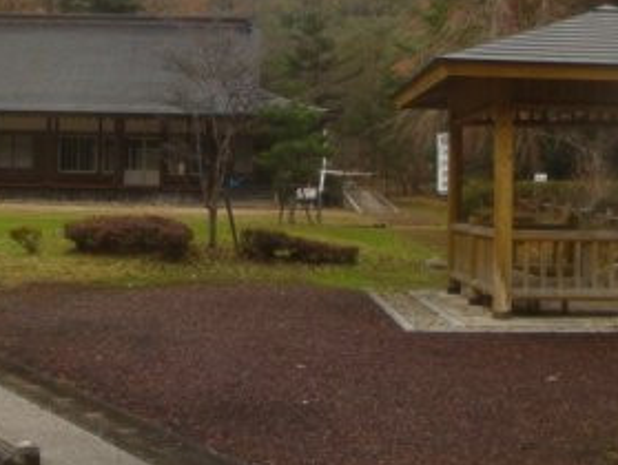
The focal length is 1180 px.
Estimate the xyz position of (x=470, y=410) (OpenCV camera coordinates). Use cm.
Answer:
(95, 104, 705)

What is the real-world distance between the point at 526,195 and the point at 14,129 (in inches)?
584

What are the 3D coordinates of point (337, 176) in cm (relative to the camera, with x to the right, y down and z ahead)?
(84, -166, 3426)

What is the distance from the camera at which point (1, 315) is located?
1123cm

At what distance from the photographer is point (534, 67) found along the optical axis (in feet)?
34.1

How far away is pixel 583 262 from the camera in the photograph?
11576 millimetres

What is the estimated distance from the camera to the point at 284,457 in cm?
584

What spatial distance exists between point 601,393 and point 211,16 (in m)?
31.2

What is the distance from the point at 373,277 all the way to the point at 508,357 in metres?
6.82

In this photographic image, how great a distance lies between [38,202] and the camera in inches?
1215

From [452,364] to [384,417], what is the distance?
2037 millimetres

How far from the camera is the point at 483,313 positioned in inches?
463

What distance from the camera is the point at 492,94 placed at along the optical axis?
1119cm

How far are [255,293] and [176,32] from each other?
25231 millimetres

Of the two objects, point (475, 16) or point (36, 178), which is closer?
point (475, 16)

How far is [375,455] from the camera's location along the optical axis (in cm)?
590

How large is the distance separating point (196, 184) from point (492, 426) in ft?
86.3

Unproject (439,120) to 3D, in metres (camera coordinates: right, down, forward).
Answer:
(3.19, -2.73, 28.55)

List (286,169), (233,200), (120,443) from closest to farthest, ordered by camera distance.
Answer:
(120,443)
(286,169)
(233,200)

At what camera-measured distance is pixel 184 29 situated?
36788 millimetres

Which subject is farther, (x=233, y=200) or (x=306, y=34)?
(x=306, y=34)

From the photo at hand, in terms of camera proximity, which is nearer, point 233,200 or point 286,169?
point 286,169

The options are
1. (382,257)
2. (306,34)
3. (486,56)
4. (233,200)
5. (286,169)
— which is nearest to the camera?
(486,56)
